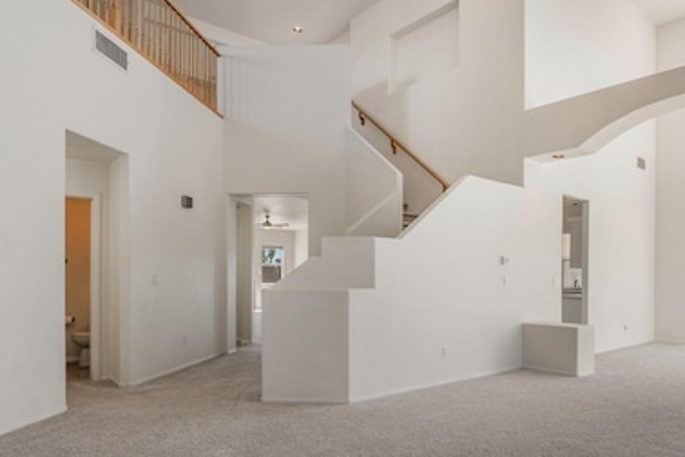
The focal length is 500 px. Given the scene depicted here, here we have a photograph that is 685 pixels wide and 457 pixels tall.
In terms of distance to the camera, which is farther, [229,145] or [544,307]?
[229,145]

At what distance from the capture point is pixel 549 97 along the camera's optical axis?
23.7 ft

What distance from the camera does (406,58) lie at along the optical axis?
9268mm

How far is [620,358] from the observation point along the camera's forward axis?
283 inches

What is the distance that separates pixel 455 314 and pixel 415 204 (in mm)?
2795

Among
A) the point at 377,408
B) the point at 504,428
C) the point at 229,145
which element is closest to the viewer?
the point at 504,428

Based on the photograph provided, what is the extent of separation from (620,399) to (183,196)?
232 inches

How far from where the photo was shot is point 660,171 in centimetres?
939

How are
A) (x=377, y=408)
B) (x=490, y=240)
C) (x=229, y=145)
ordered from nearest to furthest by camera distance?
(x=377, y=408), (x=490, y=240), (x=229, y=145)

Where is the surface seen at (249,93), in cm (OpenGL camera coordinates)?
(-143, 208, -848)

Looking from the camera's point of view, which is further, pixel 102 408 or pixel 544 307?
pixel 544 307

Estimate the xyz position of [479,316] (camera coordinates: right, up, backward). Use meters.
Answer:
(1.73, -1.11, -6.09)

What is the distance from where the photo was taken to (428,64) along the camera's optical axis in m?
8.75

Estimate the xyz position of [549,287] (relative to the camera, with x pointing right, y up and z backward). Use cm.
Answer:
(308, -88, -711)

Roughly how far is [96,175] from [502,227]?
16.3 ft

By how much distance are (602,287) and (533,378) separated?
121 inches

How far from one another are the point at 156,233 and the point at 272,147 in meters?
2.55

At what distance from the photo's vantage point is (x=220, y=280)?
8.07 meters

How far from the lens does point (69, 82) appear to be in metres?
5.03

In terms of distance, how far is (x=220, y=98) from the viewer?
8.47m

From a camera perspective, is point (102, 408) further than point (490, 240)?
No

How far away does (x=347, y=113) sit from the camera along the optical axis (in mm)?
8286

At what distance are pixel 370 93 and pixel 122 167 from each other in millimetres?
5132
